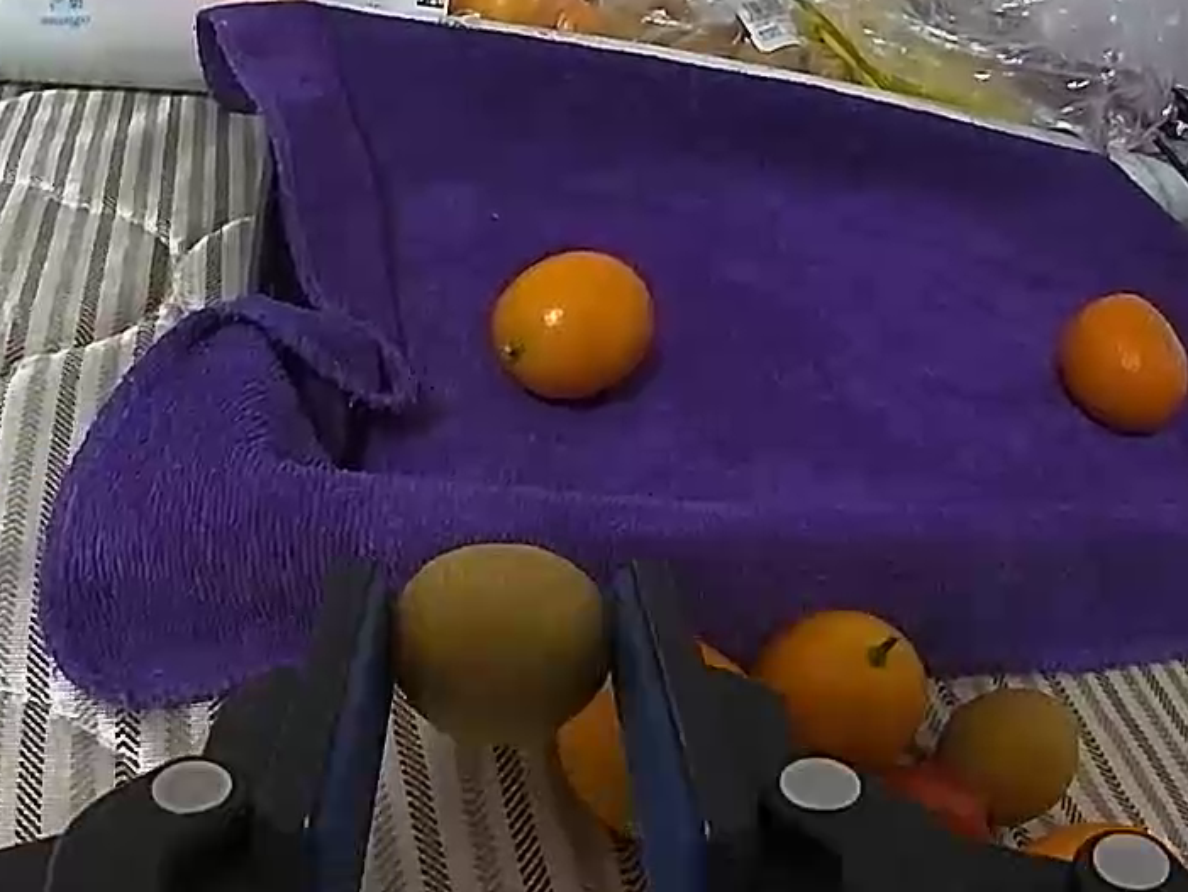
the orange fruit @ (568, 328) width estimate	4 cm
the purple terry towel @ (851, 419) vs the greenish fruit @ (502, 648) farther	The purple terry towel
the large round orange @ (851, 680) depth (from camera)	15 cm
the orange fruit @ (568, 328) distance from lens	22 cm
